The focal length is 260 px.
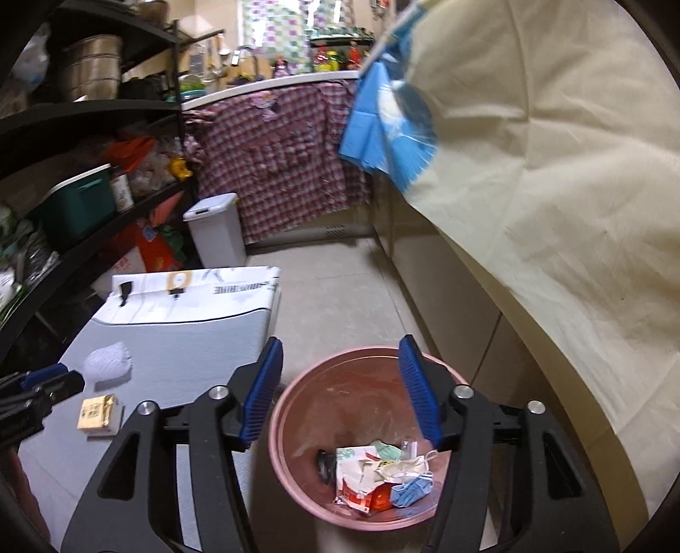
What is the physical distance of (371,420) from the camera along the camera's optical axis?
425 mm

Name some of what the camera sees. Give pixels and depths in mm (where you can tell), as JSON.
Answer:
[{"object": "wad", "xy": [107, 362]}, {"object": "pink bin", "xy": [298, 404], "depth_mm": 319}, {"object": "white lidded bin", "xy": [215, 232], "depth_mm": 970}, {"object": "grey-covered table", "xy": [179, 340], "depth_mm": 343}, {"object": "white folded bag", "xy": [191, 289], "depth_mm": 442}]

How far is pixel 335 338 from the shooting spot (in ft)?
2.545

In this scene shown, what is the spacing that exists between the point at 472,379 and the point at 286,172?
3.462ft

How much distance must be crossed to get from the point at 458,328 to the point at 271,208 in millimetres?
979

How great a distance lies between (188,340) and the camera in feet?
1.128

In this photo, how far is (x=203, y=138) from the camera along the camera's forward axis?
3.057 ft

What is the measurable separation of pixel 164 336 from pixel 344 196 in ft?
3.064

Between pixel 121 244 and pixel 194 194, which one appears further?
pixel 194 194

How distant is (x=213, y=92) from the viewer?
122.3 centimetres

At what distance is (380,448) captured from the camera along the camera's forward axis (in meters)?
0.393

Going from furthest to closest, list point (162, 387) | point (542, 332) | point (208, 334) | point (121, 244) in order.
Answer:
point (121, 244), point (208, 334), point (162, 387), point (542, 332)

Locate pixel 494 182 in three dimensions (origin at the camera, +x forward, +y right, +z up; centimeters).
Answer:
(22.2, 15.9, 10.0)

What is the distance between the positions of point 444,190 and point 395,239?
20.69 inches

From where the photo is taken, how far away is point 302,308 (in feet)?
2.974

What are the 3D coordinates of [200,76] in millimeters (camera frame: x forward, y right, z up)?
(1131, -905, 1322)

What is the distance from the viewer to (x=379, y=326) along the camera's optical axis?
0.801 m

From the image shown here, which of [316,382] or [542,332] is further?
[316,382]
